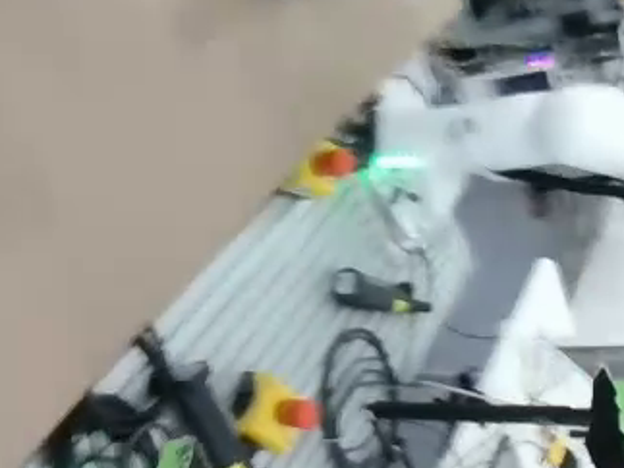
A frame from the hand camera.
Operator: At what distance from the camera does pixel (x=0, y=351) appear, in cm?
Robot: 48.9 centimeters
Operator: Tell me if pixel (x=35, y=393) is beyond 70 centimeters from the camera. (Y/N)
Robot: N
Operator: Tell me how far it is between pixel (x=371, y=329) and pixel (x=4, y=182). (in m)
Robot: 0.707 meters
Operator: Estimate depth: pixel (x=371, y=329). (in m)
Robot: 1.096 meters
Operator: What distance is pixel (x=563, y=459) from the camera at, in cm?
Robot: 145.4 centimeters
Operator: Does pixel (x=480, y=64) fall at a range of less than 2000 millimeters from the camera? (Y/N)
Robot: N
